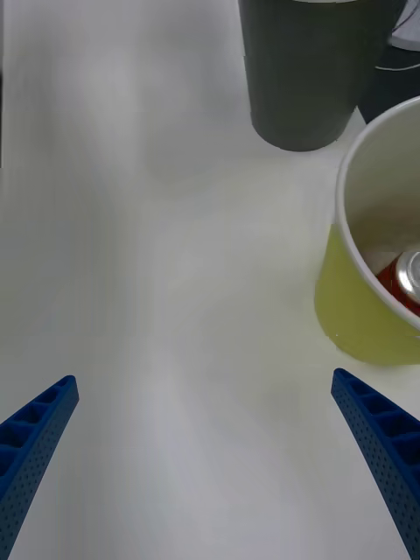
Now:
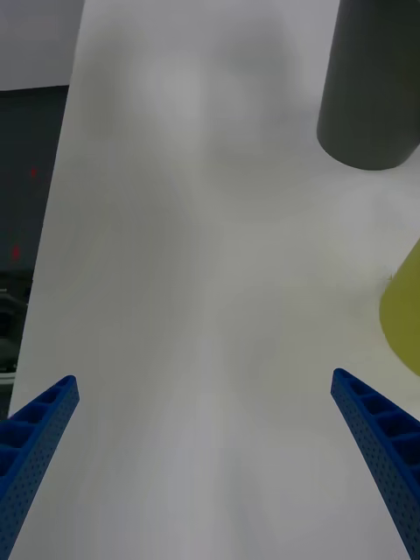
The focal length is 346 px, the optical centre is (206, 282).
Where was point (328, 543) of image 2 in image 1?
[272, 508]
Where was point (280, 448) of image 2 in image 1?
[228, 435]
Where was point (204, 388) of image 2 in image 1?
[159, 391]
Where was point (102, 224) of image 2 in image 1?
[54, 248]
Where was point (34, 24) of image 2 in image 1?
out of view
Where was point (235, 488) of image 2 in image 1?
[192, 474]
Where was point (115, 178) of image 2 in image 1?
[60, 197]
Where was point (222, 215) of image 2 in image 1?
[164, 221]
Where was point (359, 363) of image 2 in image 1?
[296, 349]
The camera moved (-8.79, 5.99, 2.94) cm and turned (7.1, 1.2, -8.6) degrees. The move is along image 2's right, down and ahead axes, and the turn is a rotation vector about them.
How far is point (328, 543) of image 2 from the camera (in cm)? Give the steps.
Same point in image 1: (272, 508)
Lens distortion: too large to triangulate
Depth by eye ~ 31.2 cm
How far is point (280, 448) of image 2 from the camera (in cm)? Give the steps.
Same point in image 1: (228, 435)
Lens distortion: small
With the camera's turn undone = (228, 435) rotated by (-7.1, -1.2, 8.6) degrees = (194, 490)
Parallax in x = 194 - 280 = -86 px
Pixels from centre = 194 - 206 = -12 px
Depth = (focal length * move right - pixels from centre * move ahead) / parallax = (346 * (-8.79) - (-12) * 2.94) / (-86) = (-3041.34 - (-35.28)) / (-86) = -3006.06 / (-86) = 35.0 cm
